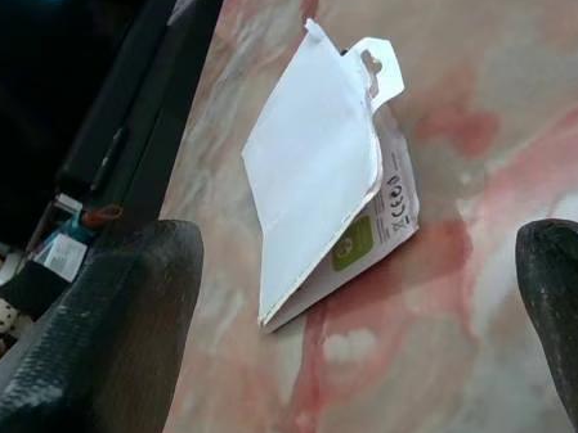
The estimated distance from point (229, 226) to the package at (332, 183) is 4.6 in.
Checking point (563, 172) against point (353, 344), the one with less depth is point (563, 172).
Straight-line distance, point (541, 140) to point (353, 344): 3.8 in.
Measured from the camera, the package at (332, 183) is 8.1 in away.
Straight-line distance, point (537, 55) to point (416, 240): 3.2 in.
